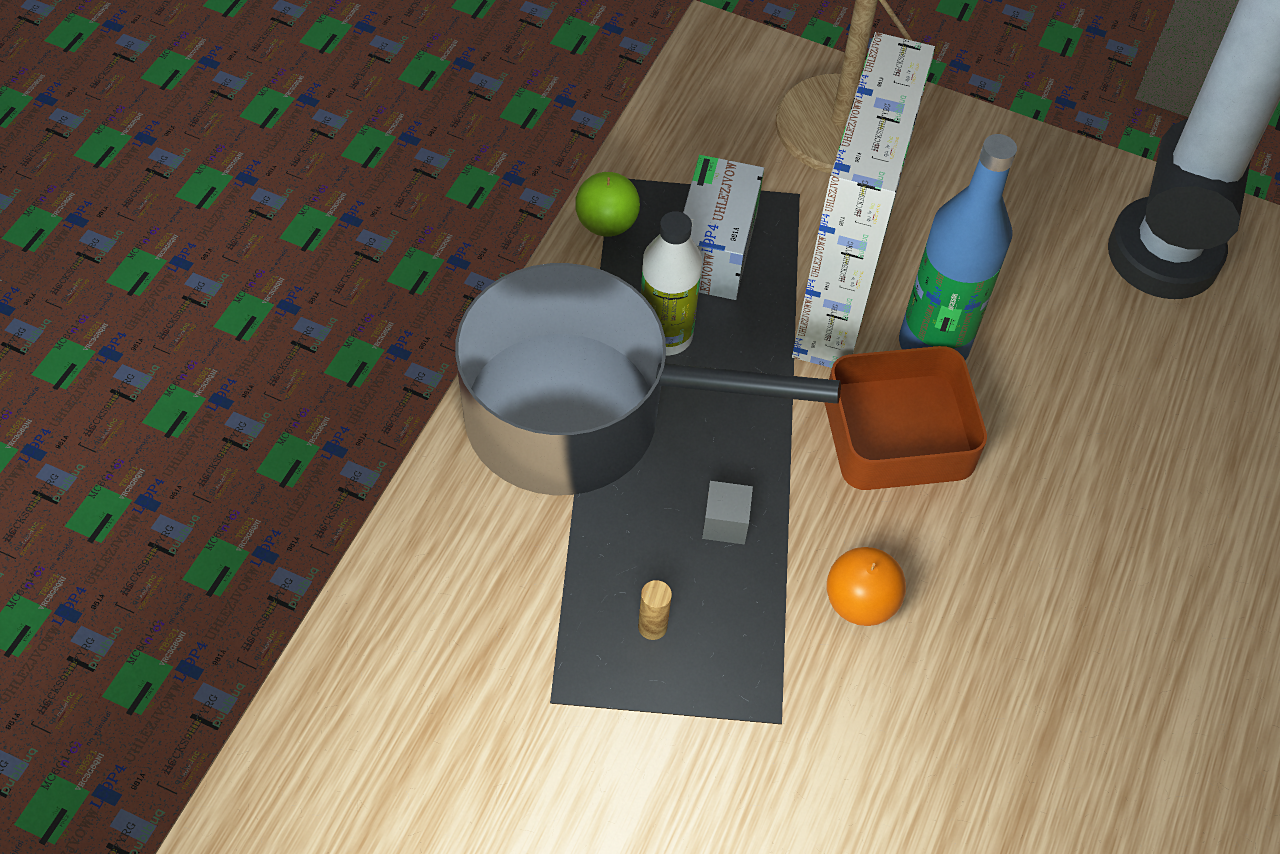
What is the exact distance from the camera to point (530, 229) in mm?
2623

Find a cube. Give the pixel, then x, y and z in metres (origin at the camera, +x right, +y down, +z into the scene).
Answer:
[727,512], at (0.083, 0.081, 1.563)

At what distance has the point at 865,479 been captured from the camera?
1.617 metres

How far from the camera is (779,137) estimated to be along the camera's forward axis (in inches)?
73.80

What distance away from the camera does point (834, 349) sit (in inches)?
66.15

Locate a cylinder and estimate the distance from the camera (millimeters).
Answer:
(654, 609), 1480 millimeters

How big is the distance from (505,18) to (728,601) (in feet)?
5.280

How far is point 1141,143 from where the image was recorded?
278.0cm

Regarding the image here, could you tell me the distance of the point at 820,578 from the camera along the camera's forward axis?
1.579 metres

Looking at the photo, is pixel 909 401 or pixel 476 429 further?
pixel 909 401

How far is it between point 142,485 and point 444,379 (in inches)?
18.01

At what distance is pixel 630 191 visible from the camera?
175.0 cm

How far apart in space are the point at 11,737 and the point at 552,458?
1.006 metres

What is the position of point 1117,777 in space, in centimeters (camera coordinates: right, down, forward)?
(42.9, 31.5, 148.4)

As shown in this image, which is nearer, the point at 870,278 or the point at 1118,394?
the point at 870,278

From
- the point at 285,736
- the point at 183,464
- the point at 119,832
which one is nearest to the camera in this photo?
the point at 285,736

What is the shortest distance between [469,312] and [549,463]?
0.167 m

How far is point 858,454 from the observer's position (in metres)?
1.652

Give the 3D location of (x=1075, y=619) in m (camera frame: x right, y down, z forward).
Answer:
(0.413, 0.183, 1.567)
